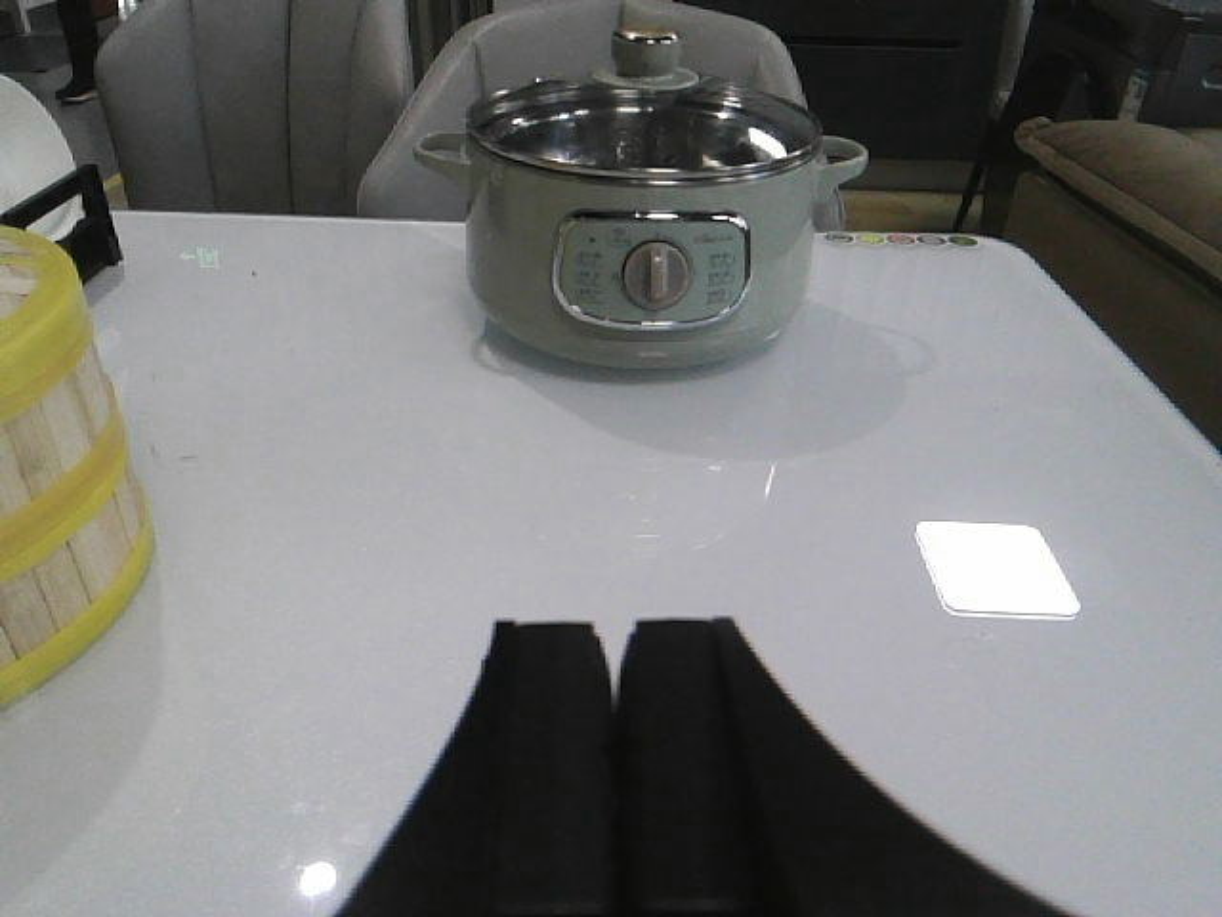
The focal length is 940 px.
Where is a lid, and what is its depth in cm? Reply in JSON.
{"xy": [715, 128], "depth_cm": 62.1}
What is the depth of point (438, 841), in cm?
8.1
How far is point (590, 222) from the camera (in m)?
0.549
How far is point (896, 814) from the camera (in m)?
0.083
